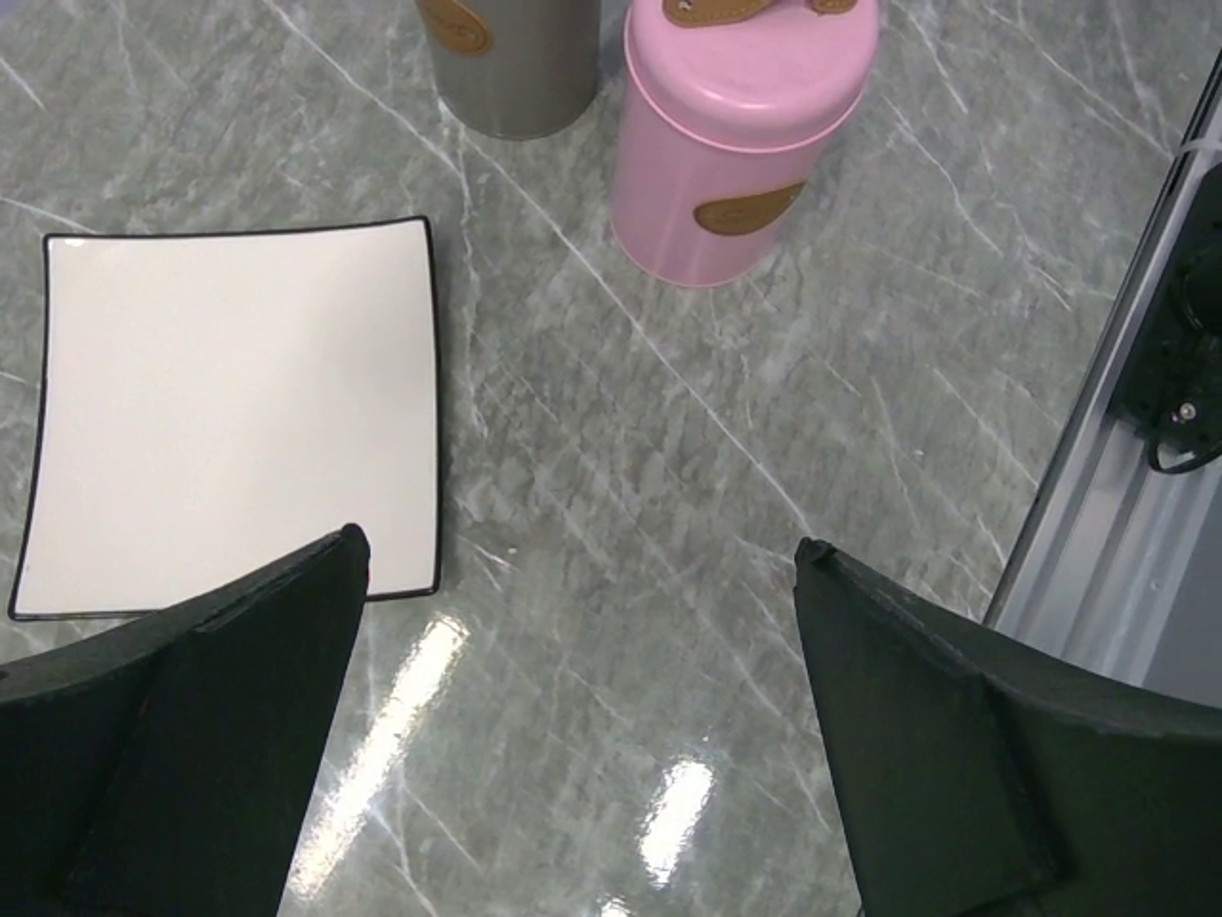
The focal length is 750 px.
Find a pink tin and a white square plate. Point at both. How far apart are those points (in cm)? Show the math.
Pink tin: pixel (736, 106), depth ≈ 30.5 cm
White square plate: pixel (239, 383), depth ≈ 41.3 cm
Gap in the image plane ≈ 27.7 cm
Depth gap = 41.3 - 30.5 = 10.8 cm
Straight-line distance = √(gap in the image plane² + depth gap²) = √(27.7² + 10.8²) = 29.7 cm
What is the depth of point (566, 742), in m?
0.398
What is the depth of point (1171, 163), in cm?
49.7
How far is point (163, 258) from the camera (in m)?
0.422
